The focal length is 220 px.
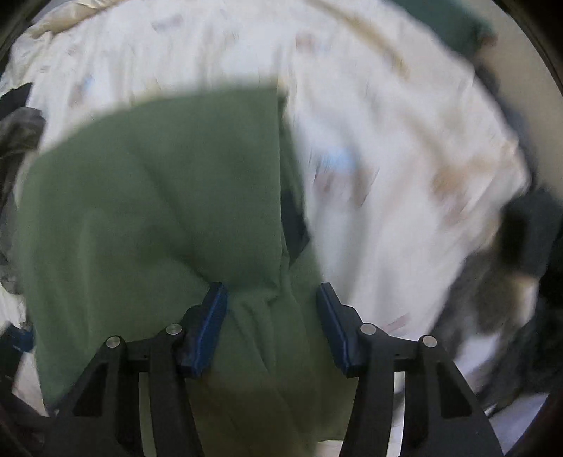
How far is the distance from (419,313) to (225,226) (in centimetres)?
17.6

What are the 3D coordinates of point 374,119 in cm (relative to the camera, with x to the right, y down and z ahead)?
(10.2, -11.4, 17.6)

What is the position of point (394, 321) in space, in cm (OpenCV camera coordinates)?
(10.1, 7.2, 14.7)

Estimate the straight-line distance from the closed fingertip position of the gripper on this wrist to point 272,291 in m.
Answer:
0.002

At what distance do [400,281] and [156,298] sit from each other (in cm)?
18.2

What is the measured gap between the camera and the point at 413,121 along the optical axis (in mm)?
177

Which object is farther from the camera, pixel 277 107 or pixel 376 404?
pixel 277 107

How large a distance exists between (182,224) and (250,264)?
0.051 m

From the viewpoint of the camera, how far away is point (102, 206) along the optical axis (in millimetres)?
129

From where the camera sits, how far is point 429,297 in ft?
0.497

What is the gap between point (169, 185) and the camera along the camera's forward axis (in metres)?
0.135

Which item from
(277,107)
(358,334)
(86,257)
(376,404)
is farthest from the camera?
(277,107)

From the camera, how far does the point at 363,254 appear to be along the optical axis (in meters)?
0.154

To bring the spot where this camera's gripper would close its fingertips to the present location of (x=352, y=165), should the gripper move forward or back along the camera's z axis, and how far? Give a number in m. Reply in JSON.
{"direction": "forward", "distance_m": 0.036}

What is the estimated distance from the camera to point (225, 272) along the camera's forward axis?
13.0cm

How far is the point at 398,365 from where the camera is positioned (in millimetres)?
63

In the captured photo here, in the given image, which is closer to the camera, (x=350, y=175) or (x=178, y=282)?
(x=178, y=282)

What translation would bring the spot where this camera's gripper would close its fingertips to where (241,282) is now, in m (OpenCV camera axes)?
(-0.020, -0.007, 0.001)

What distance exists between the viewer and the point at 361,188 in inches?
6.39

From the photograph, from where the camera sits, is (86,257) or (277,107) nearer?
(86,257)

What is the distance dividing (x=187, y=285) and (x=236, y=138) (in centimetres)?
10.6

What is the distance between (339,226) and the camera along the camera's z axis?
156 mm

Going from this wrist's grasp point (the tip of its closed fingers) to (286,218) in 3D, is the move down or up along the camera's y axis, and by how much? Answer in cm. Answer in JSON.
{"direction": "up", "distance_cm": 4.7}

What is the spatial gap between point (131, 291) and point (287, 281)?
0.341ft

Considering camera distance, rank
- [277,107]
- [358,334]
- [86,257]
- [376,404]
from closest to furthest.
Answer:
[376,404]
[358,334]
[86,257]
[277,107]

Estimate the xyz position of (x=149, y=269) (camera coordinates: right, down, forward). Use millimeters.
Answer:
(-80, 23, 125)

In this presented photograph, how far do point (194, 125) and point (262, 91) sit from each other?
6.9cm
